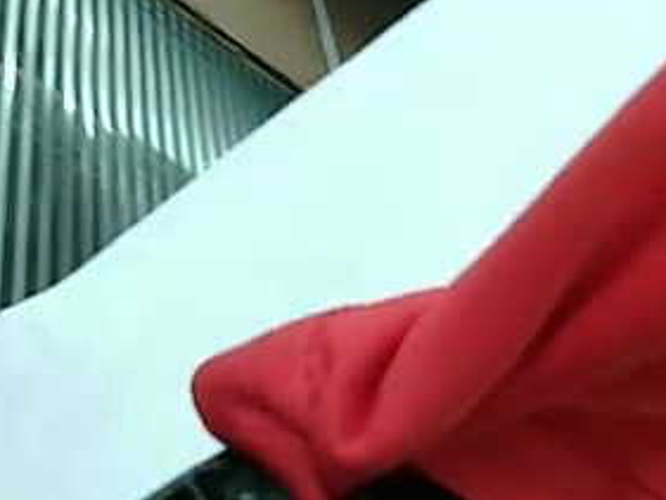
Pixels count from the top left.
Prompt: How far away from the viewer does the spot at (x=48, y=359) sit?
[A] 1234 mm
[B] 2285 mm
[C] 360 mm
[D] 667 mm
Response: [D] 667 mm

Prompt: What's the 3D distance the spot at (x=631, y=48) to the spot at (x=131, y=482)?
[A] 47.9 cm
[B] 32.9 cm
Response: [B] 32.9 cm

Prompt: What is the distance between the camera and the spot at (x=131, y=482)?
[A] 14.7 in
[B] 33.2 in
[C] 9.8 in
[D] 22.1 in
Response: [D] 22.1 in

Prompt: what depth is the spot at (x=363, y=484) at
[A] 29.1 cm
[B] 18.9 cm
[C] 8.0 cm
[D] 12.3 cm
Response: [D] 12.3 cm

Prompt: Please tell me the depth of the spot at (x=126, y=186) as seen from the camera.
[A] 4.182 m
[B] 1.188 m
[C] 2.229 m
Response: [B] 1.188 m

